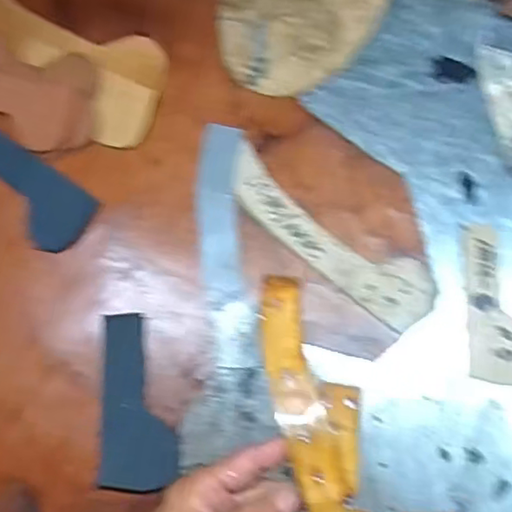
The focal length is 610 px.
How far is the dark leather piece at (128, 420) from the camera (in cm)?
45.7
